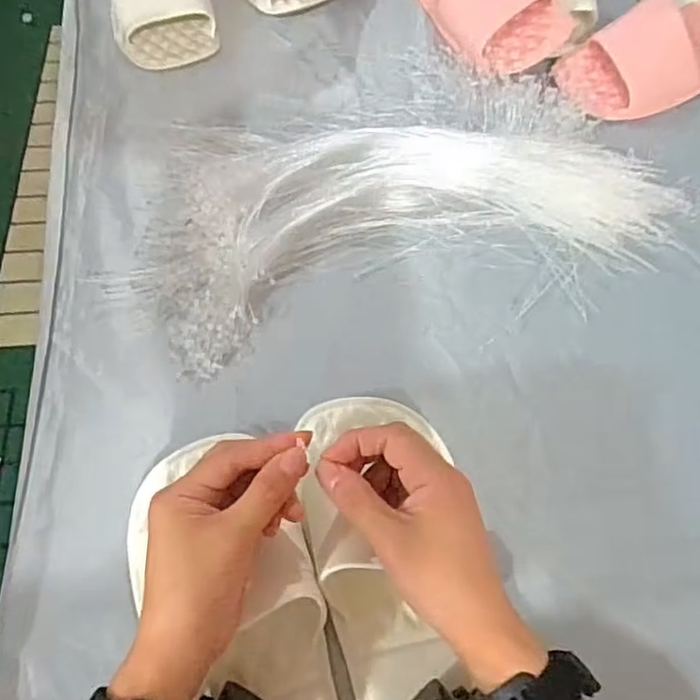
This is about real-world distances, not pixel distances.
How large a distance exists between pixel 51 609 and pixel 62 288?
0.241 m

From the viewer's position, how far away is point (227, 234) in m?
0.501

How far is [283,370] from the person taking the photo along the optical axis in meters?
0.474

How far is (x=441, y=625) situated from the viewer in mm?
303

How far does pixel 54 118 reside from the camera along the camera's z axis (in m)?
0.595

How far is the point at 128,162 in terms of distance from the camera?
57.3 centimetres

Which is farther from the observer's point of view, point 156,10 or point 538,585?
point 156,10

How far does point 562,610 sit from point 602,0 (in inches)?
29.08

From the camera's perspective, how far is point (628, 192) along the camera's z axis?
1.818 ft

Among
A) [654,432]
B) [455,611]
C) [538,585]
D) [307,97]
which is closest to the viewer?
[455,611]

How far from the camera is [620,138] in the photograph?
62.2cm

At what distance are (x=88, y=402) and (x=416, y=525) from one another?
0.265 meters

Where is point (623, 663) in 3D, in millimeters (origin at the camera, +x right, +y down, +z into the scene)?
(165, 190, 378)

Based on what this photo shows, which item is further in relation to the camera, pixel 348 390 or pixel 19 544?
pixel 348 390

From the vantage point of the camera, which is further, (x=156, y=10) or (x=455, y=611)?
(x=156, y=10)

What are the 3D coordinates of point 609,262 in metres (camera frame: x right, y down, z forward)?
(0.218, -0.073, 0.533)

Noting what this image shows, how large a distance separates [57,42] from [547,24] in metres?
0.501

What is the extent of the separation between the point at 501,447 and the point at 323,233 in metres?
0.225

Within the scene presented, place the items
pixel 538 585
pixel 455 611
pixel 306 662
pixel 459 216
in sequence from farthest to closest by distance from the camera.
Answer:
1. pixel 459 216
2. pixel 538 585
3. pixel 306 662
4. pixel 455 611

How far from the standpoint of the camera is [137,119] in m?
0.599

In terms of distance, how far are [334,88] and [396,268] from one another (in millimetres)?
230

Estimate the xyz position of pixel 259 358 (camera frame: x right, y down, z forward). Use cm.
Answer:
(-6.9, 0.7, 47.6)

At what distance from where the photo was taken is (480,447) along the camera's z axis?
445mm
